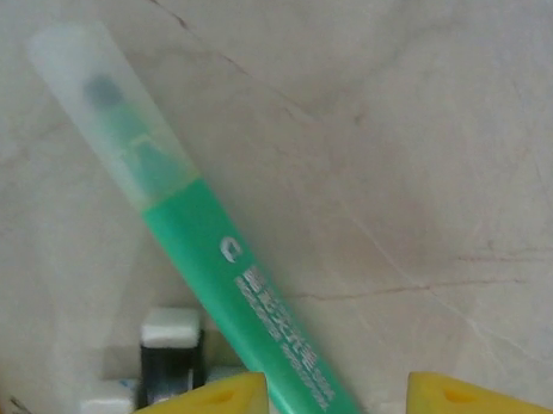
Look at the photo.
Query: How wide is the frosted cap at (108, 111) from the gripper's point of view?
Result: 1.6 centimeters
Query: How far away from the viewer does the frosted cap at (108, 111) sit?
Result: 9.8 centimeters
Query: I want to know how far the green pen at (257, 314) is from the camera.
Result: 9.9 centimeters
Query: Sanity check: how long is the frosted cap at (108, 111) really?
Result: 4.2 centimeters
